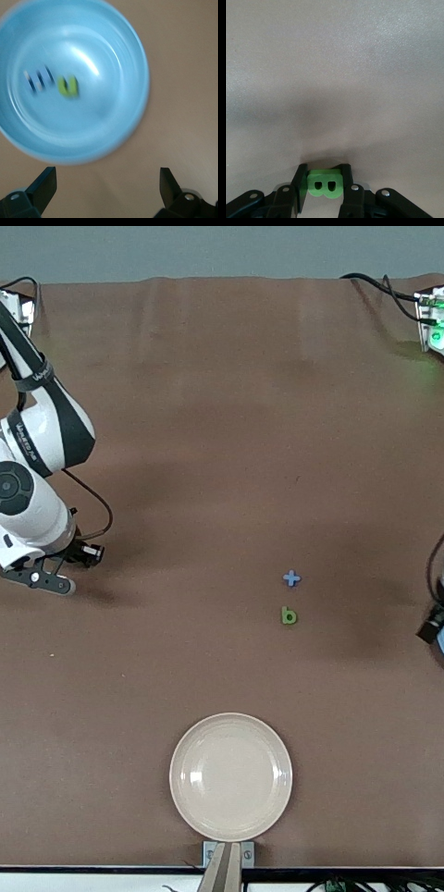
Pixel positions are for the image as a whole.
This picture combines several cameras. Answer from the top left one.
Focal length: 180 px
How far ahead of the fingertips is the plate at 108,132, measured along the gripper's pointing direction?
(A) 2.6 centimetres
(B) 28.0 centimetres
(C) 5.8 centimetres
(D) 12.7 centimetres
C

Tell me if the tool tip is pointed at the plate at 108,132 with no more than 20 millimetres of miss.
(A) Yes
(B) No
B

